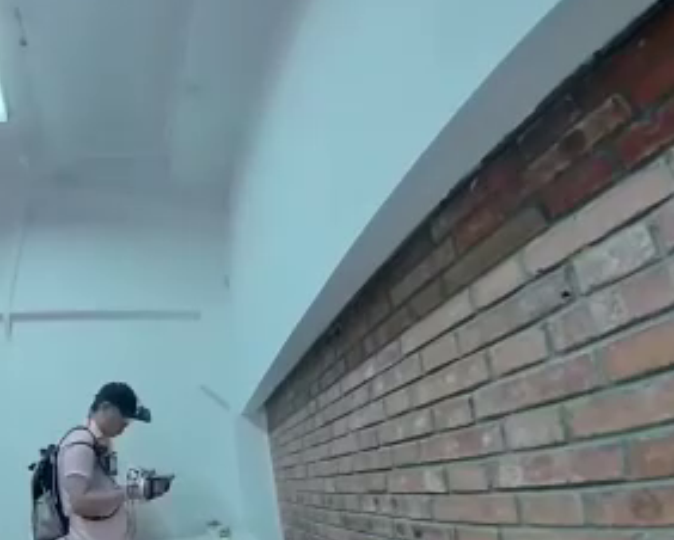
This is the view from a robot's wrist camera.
Work out how far pixel [515, 206] is from the camera's viewpoint. Answer in centimetres. Round it. Answer: ~52 cm.
What's the depth of pixel [187, 142] in this frame, in centimetres? Round it. Answer: ~249 cm.
Compute the depth of pixel [457, 82] in camera coordinates. Answer in centimetres. Round it. Answer: ~47 cm.
